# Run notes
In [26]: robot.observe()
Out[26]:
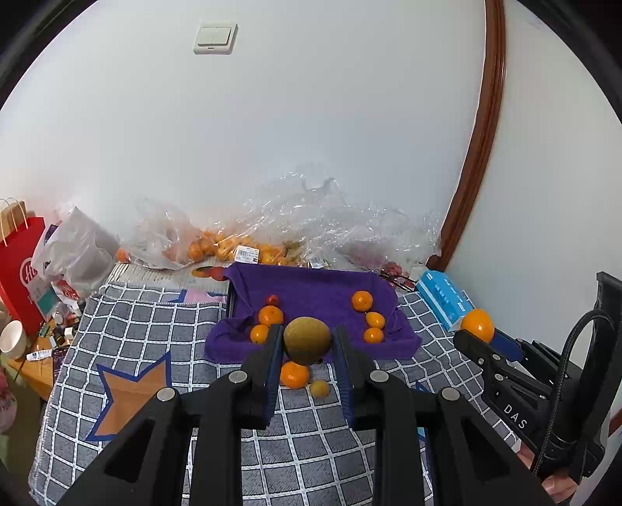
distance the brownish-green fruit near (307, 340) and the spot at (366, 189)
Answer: ~571 millimeters.
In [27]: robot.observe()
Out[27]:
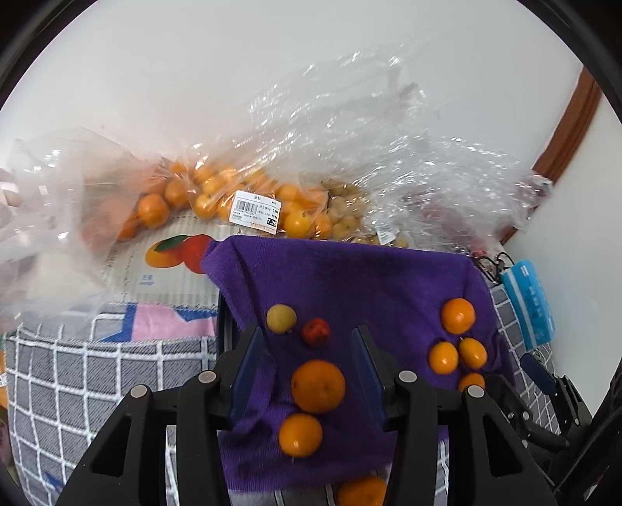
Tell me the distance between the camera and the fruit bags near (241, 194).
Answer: ~243 millimeters.
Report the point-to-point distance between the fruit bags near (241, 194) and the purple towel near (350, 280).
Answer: ~149 millimeters.
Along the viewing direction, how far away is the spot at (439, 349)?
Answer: ~207 millimeters.
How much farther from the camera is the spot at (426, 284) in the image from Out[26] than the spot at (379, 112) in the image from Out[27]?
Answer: 307 millimeters.
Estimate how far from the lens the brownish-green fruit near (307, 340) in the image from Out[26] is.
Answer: ~112 millimeters.
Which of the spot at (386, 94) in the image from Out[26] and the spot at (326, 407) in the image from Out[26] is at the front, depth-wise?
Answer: The spot at (326, 407) in the image from Out[26].
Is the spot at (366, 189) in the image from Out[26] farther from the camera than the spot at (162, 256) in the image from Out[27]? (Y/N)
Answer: Y.
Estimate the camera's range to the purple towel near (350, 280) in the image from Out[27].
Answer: ~250 millimeters.
